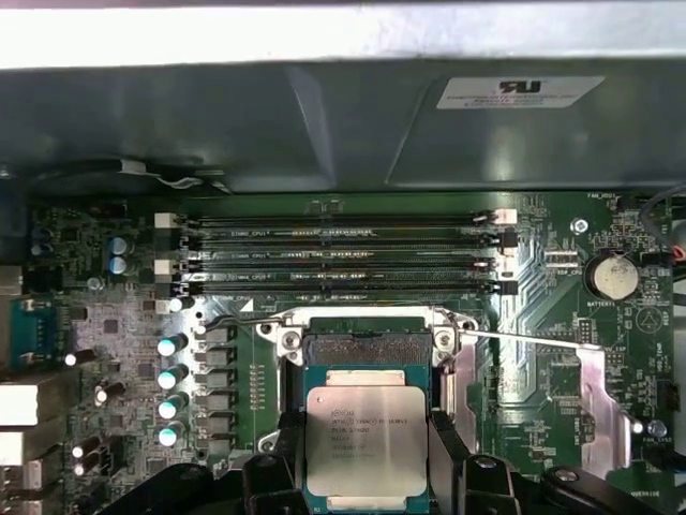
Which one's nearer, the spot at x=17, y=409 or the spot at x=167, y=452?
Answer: the spot at x=17, y=409
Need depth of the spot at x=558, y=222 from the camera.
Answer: 19.7 cm
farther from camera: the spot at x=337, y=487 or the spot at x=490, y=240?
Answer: the spot at x=490, y=240
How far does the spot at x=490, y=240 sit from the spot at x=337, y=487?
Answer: 11.8 cm
